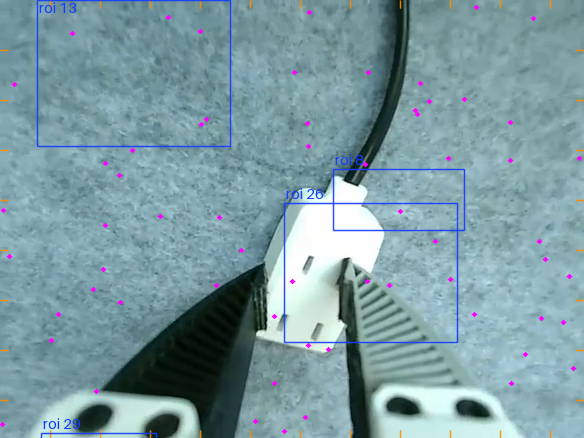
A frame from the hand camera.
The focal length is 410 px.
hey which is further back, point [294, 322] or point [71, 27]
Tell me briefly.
I think point [294, 322].

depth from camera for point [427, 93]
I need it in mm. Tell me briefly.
That's 113 mm.

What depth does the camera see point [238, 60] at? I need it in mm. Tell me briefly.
Point [238, 60] sits about 110 mm away.

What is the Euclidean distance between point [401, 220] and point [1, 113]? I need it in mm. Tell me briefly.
My estimate is 122 mm.

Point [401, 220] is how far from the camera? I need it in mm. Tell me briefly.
I'd estimate 131 mm.

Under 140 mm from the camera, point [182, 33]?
Yep.

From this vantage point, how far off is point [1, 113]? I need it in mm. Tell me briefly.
About 117 mm.

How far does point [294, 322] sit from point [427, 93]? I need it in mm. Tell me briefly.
They're about 79 mm apart.

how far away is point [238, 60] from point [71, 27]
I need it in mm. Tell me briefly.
Just about 43 mm.

